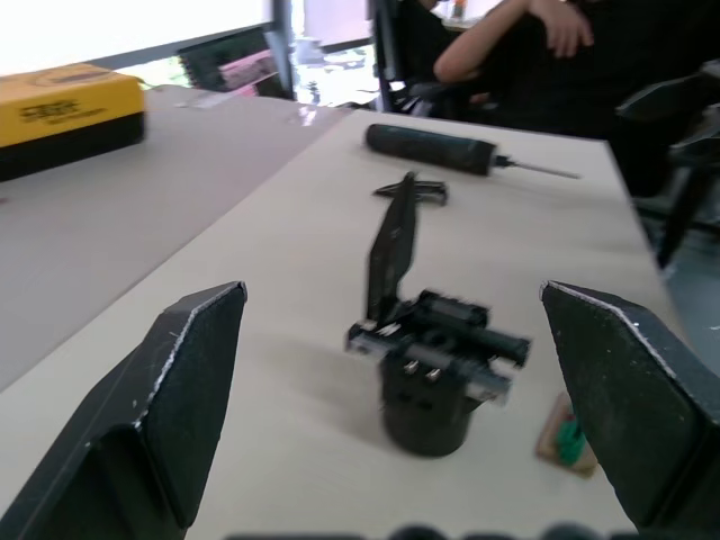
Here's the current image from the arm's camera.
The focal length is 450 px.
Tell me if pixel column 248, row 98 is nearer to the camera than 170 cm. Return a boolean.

true

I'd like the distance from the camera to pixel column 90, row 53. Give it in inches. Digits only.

34.7

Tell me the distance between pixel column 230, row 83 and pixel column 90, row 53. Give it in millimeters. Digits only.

270

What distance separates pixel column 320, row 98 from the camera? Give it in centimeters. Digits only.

127.4

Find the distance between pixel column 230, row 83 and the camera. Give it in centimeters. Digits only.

98.3

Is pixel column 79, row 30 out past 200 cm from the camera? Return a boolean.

false

